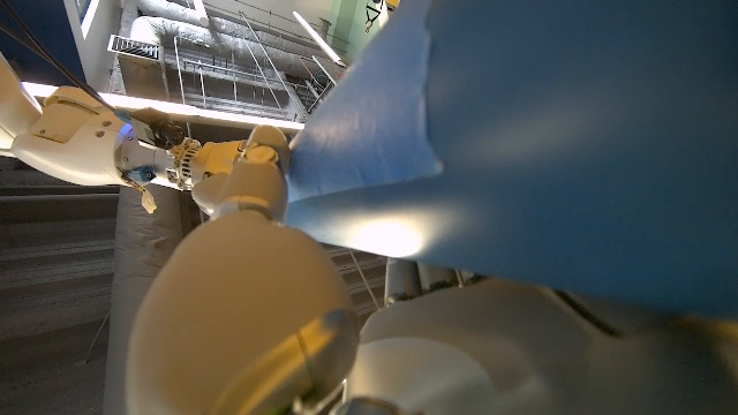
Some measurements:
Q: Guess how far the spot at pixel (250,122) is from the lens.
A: 3.00 meters
